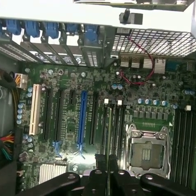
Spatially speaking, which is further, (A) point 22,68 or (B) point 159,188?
(A) point 22,68

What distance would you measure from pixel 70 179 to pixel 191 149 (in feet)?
0.85

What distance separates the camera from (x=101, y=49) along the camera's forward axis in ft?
0.58

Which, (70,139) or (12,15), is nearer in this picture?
(12,15)

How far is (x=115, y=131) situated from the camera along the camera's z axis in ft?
0.91

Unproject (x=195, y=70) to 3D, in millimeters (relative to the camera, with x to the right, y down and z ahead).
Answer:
(171, -49, 279)

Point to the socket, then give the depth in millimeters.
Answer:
(146,153), 275 millimeters

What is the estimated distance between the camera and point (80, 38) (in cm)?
17.4

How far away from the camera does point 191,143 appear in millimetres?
273

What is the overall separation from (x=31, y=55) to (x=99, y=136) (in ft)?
0.56

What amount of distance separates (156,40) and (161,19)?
0.204ft

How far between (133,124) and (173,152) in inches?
3.26

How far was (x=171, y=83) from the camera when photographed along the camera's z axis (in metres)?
0.28

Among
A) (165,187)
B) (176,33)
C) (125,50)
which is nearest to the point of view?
(165,187)

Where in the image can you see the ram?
(109, 131)

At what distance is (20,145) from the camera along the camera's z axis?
276 mm

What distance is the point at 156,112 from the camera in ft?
0.92

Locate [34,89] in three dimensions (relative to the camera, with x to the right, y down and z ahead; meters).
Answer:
(-0.107, -0.015, 0.272)

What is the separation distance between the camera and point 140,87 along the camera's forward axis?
0.923 feet
